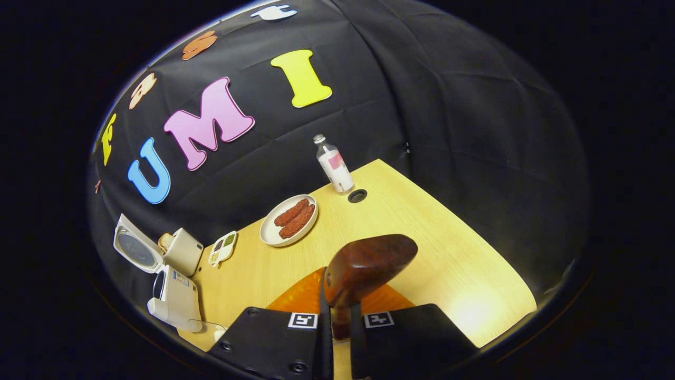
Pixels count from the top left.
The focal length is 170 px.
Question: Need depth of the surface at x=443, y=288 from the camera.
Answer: 0.180 metres

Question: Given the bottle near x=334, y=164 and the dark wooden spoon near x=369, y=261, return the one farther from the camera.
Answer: the bottle

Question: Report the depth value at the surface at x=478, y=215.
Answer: 0.580 metres

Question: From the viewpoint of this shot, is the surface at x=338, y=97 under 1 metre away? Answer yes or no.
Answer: yes

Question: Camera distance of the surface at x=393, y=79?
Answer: 0.563 metres

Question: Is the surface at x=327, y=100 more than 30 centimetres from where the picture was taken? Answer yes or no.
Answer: yes

